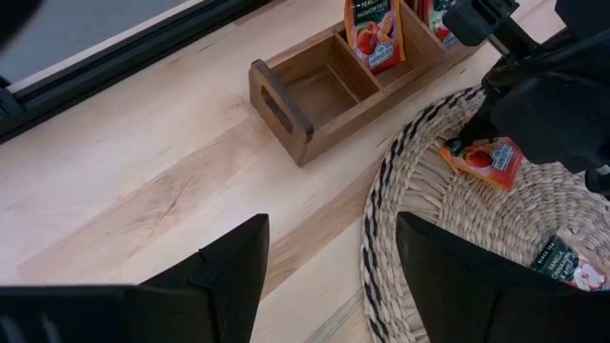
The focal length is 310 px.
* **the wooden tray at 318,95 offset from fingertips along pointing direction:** 7.7 inches.
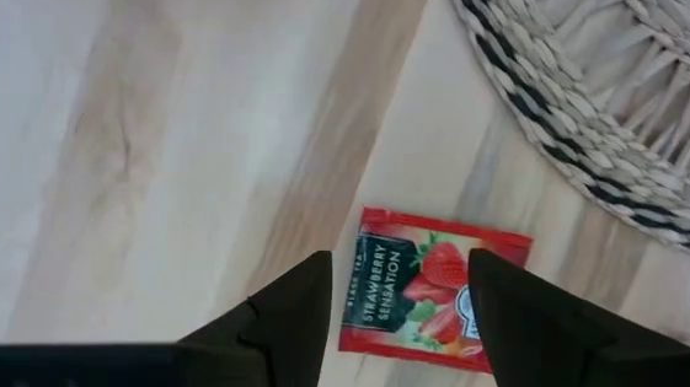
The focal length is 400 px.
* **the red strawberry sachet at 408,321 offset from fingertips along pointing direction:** 2.0 inches.
